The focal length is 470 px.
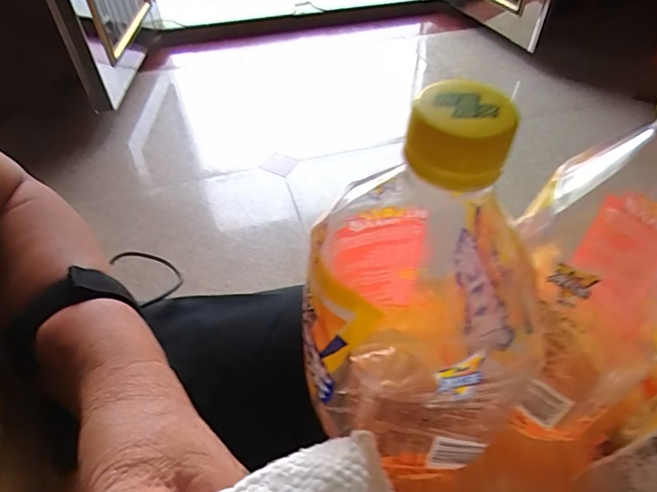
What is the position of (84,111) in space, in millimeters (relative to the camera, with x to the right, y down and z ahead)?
(-674, -372, 1311)

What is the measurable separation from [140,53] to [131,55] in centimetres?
3.4

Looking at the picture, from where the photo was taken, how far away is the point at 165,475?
0.171 meters

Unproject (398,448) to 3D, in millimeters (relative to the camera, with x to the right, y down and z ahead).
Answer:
(32, 93, 212)

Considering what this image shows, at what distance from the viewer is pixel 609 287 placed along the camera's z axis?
275mm

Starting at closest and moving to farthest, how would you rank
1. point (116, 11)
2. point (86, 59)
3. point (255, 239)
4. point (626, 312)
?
point (626, 312) < point (255, 239) < point (86, 59) < point (116, 11)

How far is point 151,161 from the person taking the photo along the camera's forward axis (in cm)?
146.7

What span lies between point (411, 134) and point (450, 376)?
3.03 inches

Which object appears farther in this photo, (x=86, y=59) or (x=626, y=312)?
(x=86, y=59)

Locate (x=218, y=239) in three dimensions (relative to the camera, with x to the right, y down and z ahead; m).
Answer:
(-0.262, -0.016, 1.123)

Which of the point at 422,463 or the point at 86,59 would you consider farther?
the point at 86,59

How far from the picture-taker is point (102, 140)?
140.7 cm

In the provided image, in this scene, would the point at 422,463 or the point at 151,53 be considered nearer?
the point at 422,463

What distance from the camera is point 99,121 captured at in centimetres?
142.3

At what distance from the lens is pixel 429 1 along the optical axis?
2002mm

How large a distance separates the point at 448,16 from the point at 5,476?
220.3 cm

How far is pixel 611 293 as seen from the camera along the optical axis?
0.277m

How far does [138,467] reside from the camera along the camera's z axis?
0.554 feet

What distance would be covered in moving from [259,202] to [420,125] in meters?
1.108

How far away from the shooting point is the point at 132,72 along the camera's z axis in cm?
160.5

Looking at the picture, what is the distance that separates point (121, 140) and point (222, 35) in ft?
2.683

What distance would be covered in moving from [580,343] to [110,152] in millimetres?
1409

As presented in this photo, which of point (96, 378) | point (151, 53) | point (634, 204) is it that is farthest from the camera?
point (151, 53)
